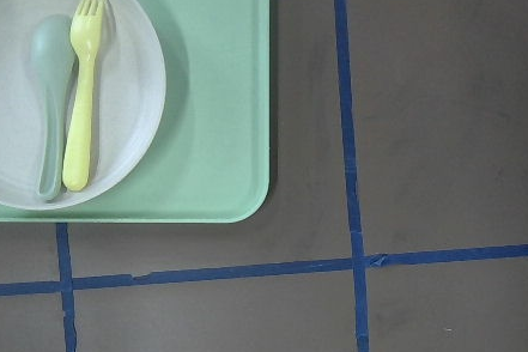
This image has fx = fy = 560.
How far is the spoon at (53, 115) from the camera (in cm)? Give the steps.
Real size ≈ 14.9 cm
Edges: (53, 16), (53, 198)
Size in pixels = 198 - 16 = 182 px
Distance = focal length · real size / size in pixels = 560 · 14.9 / 182 = 45.8 cm
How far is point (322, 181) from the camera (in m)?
0.467
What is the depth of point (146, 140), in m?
0.448
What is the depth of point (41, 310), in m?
0.467
